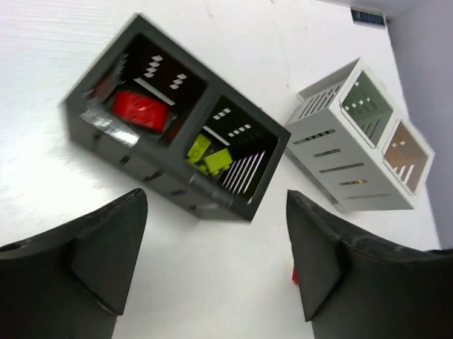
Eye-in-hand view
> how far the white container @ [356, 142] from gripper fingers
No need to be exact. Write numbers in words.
two hundred seventy millimetres
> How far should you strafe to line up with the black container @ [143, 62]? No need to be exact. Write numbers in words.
left: seventy-eight millimetres
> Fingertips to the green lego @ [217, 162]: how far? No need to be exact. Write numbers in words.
one hundred ninety-seven millimetres
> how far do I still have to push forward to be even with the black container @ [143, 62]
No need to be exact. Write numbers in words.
one hundred seventy-eight millimetres
